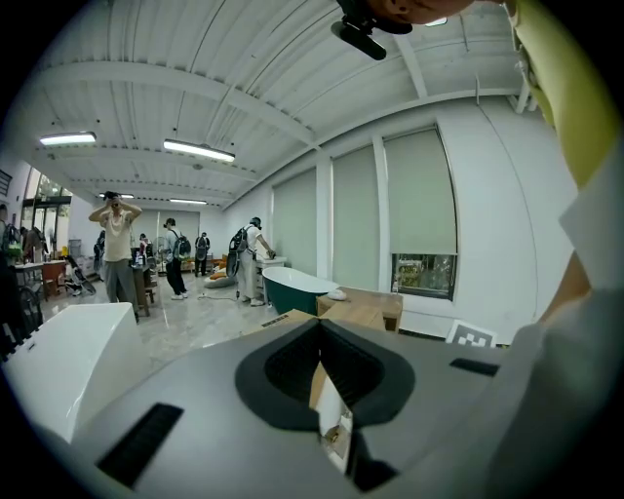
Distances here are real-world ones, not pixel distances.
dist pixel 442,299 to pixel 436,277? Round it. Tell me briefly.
Roughly 0.3 meters in a straight line.

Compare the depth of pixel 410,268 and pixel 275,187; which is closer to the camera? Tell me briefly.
That's pixel 410,268.

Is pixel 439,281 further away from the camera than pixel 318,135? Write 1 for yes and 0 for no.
0

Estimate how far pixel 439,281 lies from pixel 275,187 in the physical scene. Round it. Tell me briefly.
3.7 meters or so.

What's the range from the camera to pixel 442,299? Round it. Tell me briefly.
Somewhere near 1.4 meters.

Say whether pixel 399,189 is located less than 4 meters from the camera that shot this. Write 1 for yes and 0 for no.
1

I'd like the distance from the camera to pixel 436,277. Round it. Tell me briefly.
I'd estimate 1.5 meters.

